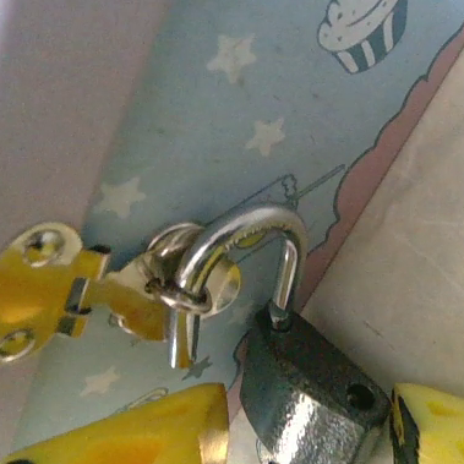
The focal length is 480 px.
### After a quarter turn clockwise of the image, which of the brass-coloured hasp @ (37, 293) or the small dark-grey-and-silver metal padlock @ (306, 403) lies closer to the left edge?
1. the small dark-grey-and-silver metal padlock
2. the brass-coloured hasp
1

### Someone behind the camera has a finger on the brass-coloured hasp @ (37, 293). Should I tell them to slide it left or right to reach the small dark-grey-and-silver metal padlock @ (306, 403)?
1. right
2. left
1

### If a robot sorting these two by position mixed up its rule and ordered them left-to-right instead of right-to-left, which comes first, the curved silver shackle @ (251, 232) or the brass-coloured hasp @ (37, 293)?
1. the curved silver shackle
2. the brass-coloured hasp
2

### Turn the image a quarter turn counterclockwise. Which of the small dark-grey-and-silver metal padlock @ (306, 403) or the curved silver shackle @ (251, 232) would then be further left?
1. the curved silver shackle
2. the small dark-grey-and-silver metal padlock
1

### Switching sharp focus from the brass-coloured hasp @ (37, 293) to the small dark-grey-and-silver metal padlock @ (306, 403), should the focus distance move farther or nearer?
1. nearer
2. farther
2

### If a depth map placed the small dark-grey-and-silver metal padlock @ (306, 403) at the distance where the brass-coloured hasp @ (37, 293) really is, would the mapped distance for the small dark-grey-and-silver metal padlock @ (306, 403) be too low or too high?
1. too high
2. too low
2

